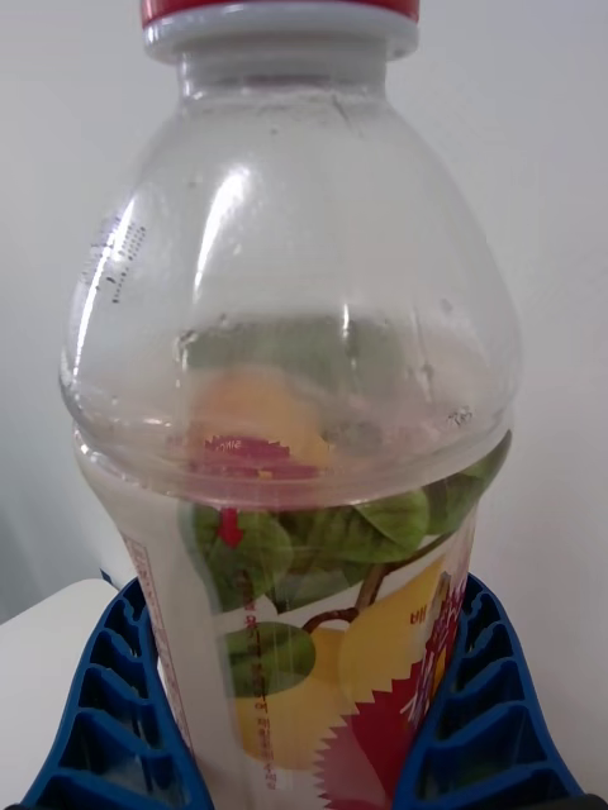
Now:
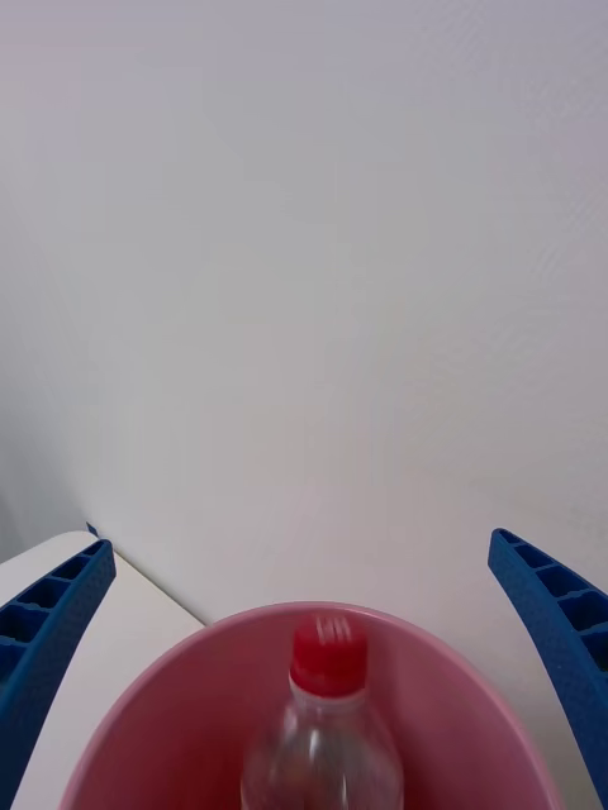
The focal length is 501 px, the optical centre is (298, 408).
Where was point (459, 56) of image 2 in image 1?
[438, 150]
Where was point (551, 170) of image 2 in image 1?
[531, 252]
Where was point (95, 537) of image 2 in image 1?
[108, 583]
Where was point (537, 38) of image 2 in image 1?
[508, 138]
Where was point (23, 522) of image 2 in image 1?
[38, 568]
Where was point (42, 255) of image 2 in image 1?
[55, 315]
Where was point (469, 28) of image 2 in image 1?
[446, 127]
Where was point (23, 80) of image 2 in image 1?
[36, 159]
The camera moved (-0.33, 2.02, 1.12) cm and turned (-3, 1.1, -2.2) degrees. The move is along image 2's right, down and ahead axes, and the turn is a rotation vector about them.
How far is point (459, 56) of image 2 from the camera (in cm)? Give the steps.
Match in image 1: (438, 150)
Lens distortion: too large to triangulate
Estimated depth: about 19.2 cm
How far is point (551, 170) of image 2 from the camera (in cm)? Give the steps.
Match in image 1: (531, 252)
Lens distortion: small
Without the rotation = (531, 252) rotated by (3, -1.1, 2.2) degrees = (530, 233)
Shift in y = 233 - 170 = 63 px
Pixels from centre = 233 - 408 = -175 px
Depth = (focal length * move down - pixels from centre * move ahead) / shift = (501 * 2.02 - (-175) * 1.12) / 63 = (1012.02 - (-196)) / 63 = 1208.02 / 63 = 19.2 cm
